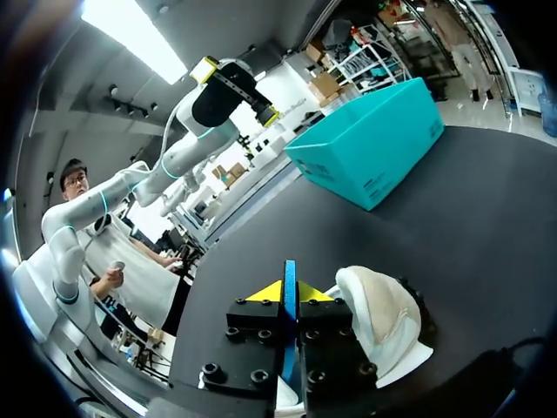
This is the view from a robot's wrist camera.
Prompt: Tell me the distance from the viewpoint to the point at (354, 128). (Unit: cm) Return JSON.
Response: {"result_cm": 24.0}

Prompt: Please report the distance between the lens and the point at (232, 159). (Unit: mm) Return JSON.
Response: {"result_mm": 4247}

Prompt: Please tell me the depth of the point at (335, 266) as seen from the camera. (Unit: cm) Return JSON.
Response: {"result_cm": 26.4}

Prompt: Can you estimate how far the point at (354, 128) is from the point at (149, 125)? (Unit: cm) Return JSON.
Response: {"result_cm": 412.2}

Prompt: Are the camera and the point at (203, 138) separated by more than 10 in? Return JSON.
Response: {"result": true}

